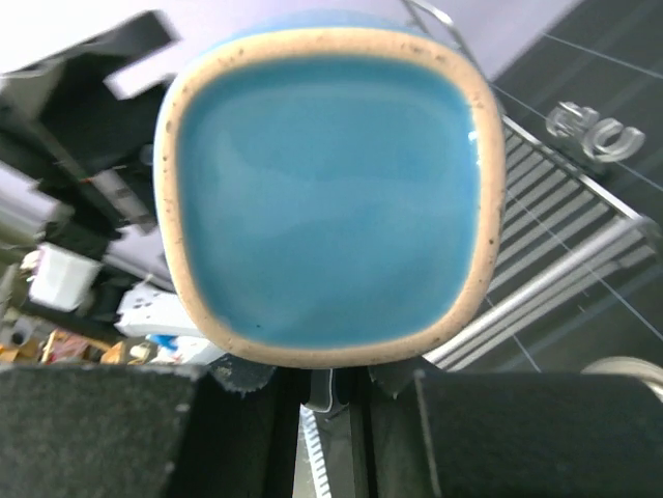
front-most of the point at <521, 169>, the point at <638, 301>: the point at <638, 301>
the point at <64, 110> distance from lens: 223 millimetres
nearer the camera, the point at <201, 261> or the point at <607, 268>: the point at <201, 261>
the point at <153, 201> observed depth: 271 millimetres
the point at <197, 155> depth value: 67 millimetres
